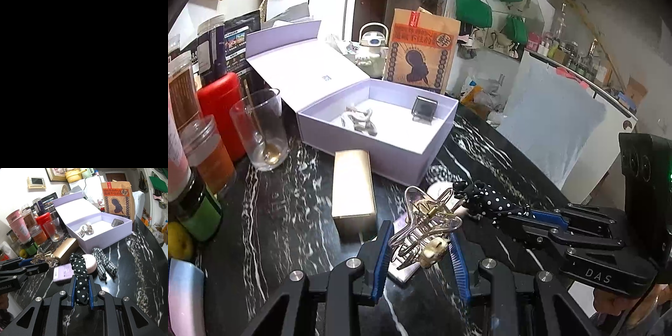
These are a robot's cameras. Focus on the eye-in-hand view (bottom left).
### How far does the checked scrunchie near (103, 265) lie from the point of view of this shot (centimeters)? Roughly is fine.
19

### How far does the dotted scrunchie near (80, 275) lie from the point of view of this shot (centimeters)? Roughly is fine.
11

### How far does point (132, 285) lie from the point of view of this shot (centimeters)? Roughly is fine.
14

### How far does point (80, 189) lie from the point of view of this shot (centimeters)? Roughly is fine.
57

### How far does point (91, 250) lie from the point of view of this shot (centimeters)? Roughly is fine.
24

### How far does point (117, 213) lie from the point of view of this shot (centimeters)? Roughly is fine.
35

